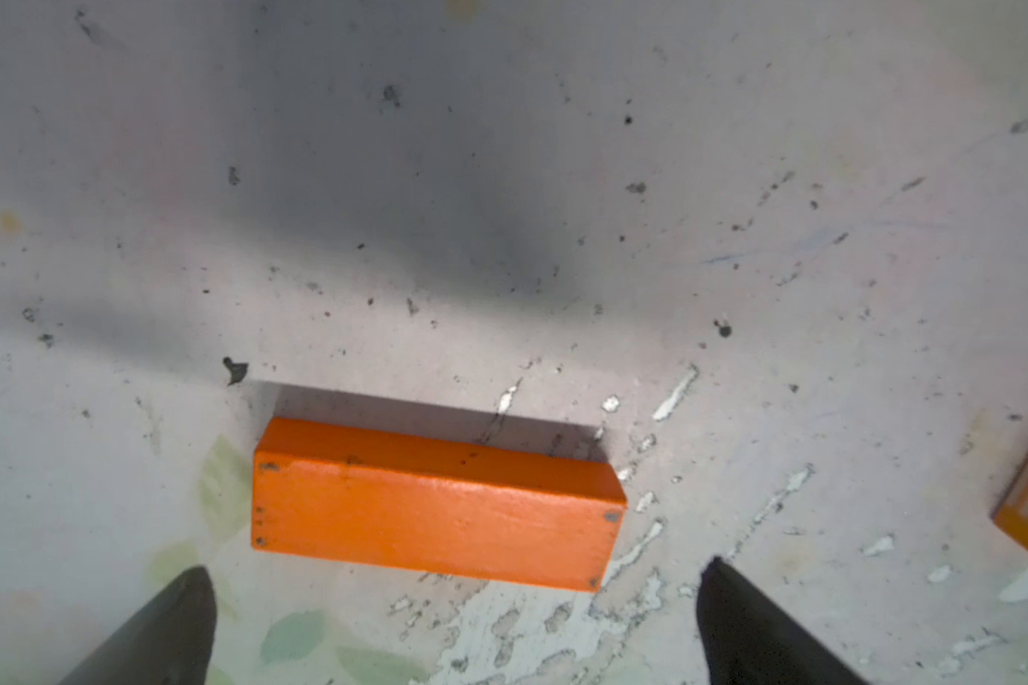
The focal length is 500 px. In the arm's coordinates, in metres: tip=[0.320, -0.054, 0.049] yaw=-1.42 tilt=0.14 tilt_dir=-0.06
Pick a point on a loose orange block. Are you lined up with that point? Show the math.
Loose orange block: pixel (438, 504)
Where the gripper would land: (452, 481)
Gap right in the picture ≈ -0.003 m
Gap up in the picture ≈ -0.007 m
Picture right, in the arm's axes = (cos(yaw), sin(yaw)) = (cos(-1.42), sin(-1.42)) = (0.150, -0.989)
Picture up, in the arm's axes = (-sin(yaw), cos(yaw)) = (0.989, 0.150)
Move = gap right × picture right + gap up × picture up = -0.003 × (0.150, -0.989) + (-0.007) × (0.989, 0.150) = (-0.007, 0.002) m
Target = tip + move = (0.320, -0.054) + (-0.007, 0.002) = (0.313, -0.052) m
Distance to move = √((-0.007)² + 0.002²) = 0.007 m
Lined up (within 0.02 m)? 0.007 < 0.02, so yes
